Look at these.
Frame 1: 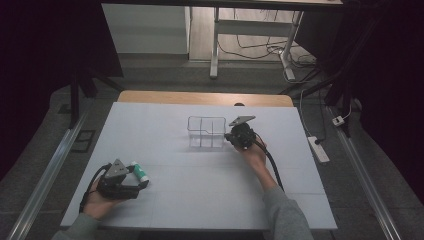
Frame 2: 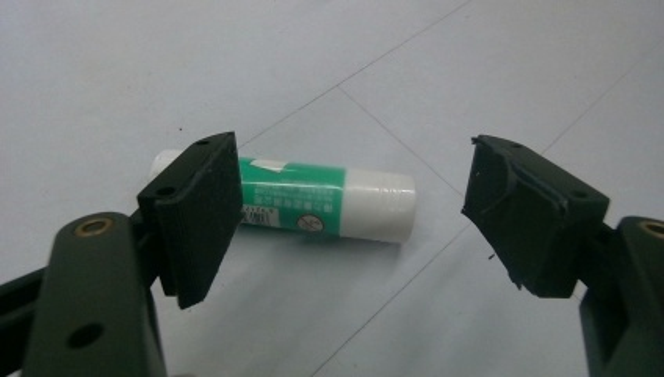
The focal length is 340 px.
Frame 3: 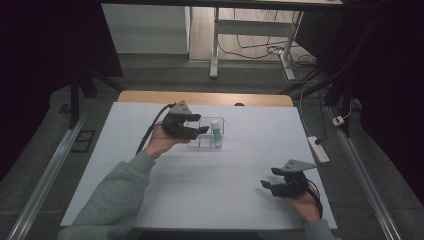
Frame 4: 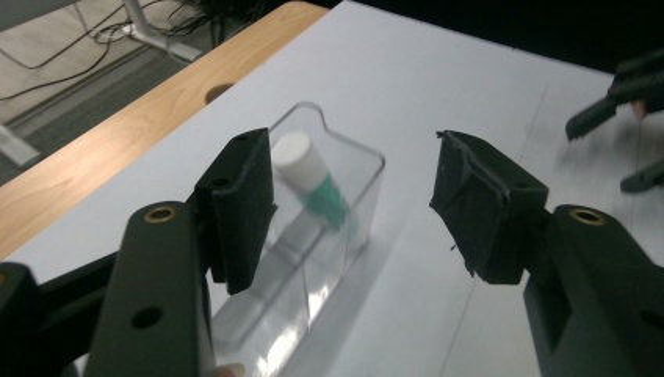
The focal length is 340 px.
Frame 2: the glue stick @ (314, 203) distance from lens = 11.9 cm
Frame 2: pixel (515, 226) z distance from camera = 8.6 cm
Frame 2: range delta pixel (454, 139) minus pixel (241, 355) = 4.4 cm
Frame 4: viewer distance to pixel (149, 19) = 167.3 cm
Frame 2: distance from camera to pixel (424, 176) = 15.2 cm
